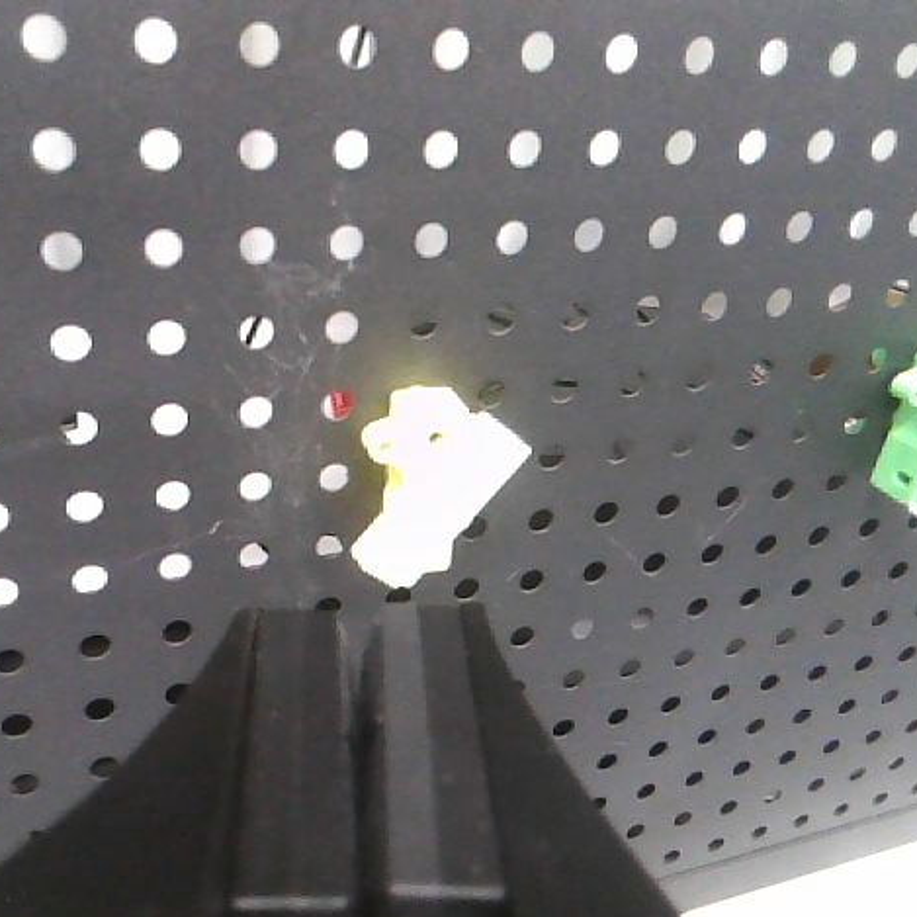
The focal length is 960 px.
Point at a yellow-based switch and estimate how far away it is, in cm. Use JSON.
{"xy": [450, 458], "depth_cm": 18.2}
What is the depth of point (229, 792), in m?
0.076
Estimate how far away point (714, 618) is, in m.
0.243
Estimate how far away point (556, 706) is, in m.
0.239
